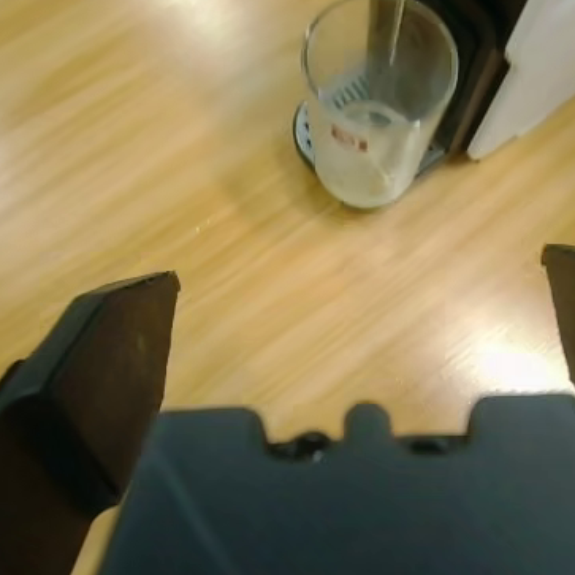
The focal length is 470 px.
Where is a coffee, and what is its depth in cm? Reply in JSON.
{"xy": [366, 170], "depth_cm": 24.9}
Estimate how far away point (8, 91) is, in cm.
31.1
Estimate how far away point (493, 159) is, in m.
0.331
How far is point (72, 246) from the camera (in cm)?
29.3
